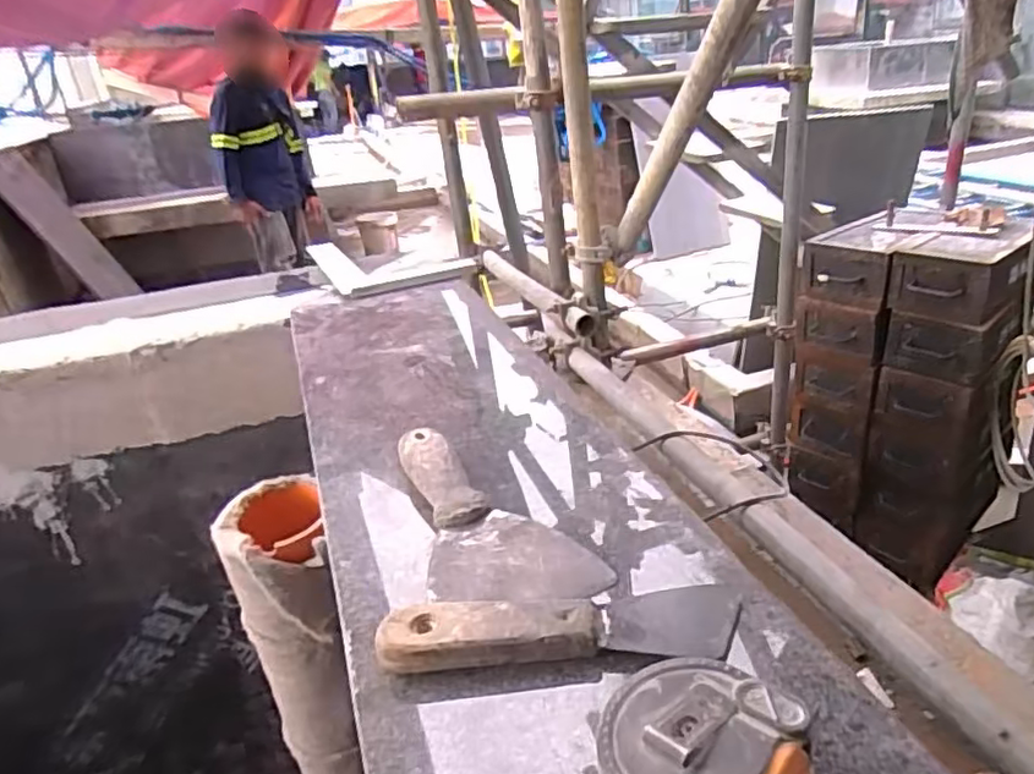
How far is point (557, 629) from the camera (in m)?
0.335
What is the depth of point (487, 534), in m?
0.418
